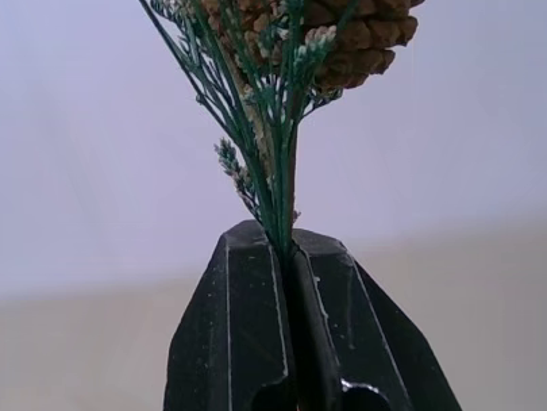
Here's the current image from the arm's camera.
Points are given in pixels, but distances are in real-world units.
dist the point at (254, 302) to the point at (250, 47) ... 2 inches
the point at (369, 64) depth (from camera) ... 4 inches
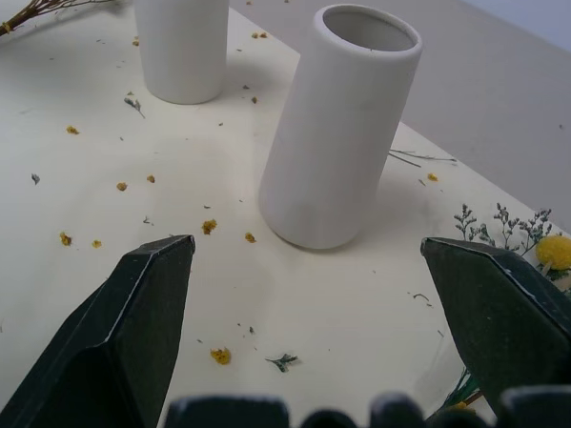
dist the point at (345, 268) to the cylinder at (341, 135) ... 4 inches
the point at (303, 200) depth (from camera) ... 9 inches
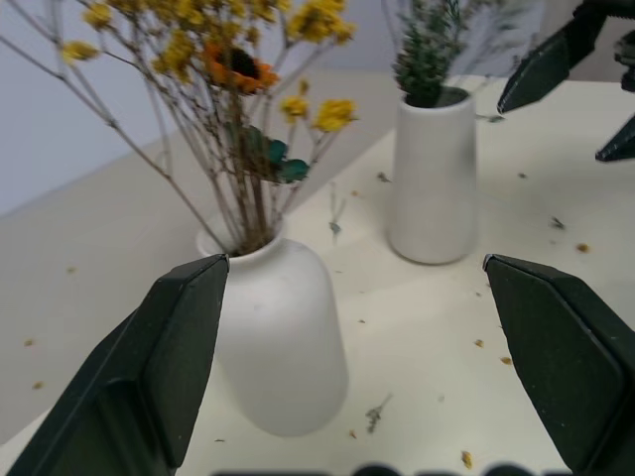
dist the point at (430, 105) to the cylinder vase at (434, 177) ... 2 inches
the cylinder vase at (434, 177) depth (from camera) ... 12 inches
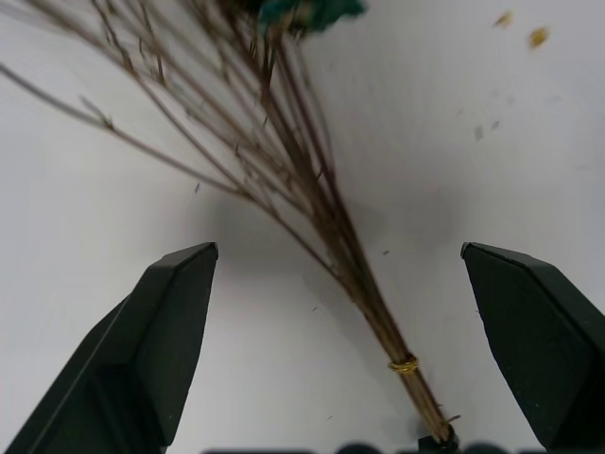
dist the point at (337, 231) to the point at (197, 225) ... 2 inches
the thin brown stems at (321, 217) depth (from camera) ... 5 inches
